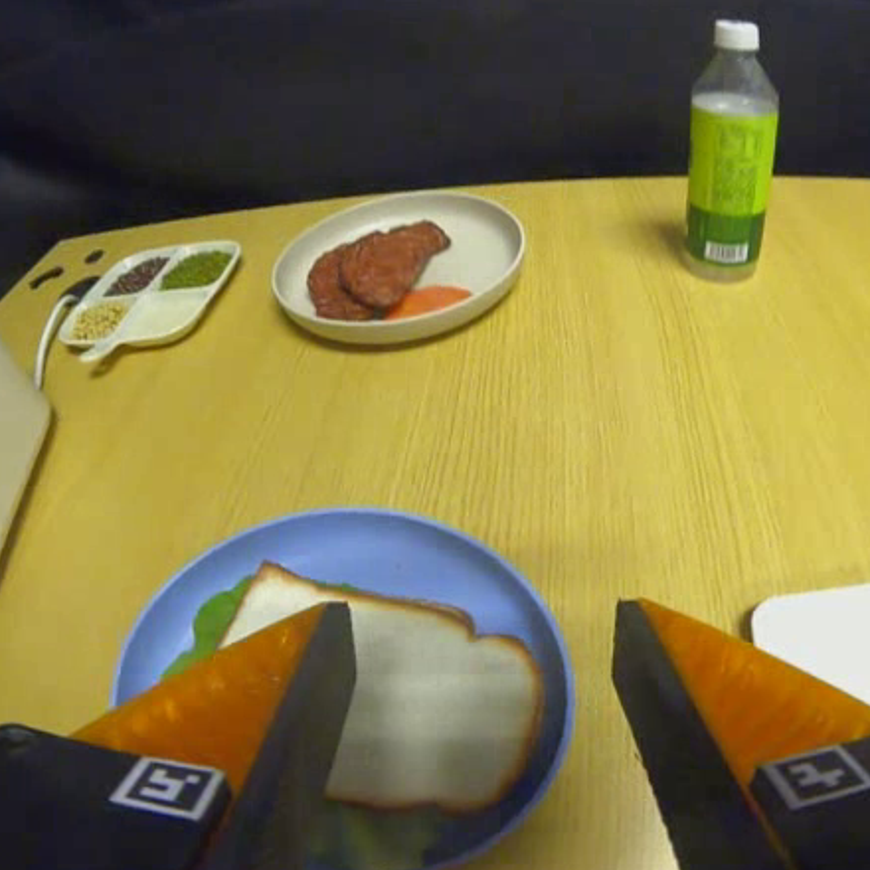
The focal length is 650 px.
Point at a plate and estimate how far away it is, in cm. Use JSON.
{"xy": [473, 265], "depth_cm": 51.2}
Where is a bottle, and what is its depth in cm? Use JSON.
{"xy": [736, 97], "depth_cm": 37.1}
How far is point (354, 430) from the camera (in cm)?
38.6
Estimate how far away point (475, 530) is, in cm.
32.1
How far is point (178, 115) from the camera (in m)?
0.62
